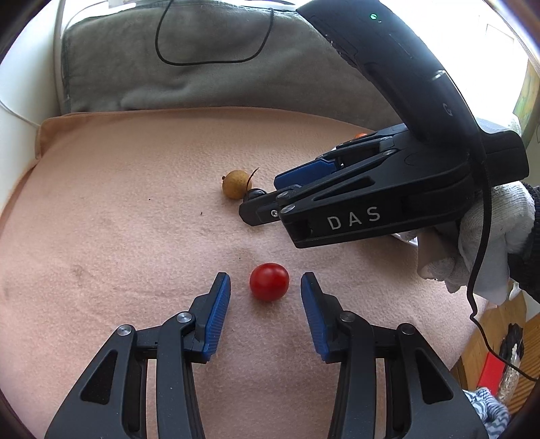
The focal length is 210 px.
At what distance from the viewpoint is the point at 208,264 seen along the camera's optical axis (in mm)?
140

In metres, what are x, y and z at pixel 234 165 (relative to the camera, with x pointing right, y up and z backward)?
(-0.035, 0.063, -0.218)

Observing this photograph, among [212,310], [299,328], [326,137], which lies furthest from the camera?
[326,137]

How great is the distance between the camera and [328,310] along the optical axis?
83mm

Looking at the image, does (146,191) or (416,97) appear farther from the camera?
(146,191)

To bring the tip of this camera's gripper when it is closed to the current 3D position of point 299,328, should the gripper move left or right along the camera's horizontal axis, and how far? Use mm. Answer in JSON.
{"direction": "right", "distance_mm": 22}

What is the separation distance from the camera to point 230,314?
121mm

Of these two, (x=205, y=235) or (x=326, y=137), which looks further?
(x=326, y=137)

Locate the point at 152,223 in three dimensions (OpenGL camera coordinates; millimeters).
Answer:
(-92, 0, -150)

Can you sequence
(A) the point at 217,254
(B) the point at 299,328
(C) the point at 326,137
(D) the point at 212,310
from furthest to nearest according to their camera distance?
1. (C) the point at 326,137
2. (A) the point at 217,254
3. (B) the point at 299,328
4. (D) the point at 212,310

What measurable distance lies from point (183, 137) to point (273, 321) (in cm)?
23.4

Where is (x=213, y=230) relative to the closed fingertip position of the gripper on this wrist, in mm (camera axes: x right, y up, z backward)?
(-41, 29, -30)

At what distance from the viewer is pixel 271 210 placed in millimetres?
130

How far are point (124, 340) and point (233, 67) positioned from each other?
0.325 metres

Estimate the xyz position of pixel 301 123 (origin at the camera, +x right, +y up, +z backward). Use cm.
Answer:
(6.1, 17.2, -32.4)

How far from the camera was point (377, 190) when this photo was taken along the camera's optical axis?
6.3cm

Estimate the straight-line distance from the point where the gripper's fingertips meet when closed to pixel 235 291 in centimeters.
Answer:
2.3

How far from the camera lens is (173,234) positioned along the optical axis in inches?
5.86

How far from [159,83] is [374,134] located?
298 millimetres

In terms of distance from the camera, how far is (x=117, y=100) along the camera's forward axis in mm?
224

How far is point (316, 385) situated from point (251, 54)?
37.3cm

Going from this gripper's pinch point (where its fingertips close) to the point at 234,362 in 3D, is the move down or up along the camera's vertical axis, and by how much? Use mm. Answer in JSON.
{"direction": "down", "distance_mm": 47}

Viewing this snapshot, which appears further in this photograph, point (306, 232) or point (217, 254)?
point (217, 254)

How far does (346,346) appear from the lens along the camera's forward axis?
0.214ft

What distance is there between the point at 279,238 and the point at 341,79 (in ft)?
1.032

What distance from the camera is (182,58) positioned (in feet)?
0.670

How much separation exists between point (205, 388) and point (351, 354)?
85 millimetres
